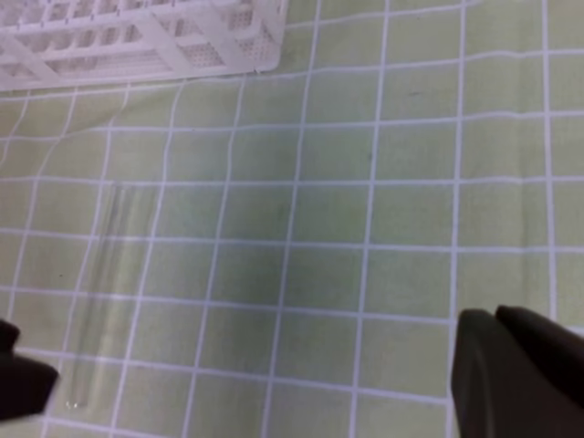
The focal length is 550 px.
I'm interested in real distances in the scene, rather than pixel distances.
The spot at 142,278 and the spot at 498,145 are 22.8 centimeters apart.
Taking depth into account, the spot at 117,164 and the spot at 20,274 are 10.0 centimeters apart.
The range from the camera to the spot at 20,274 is 38.6 centimeters.
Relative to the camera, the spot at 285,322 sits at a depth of 31.7 centimeters.
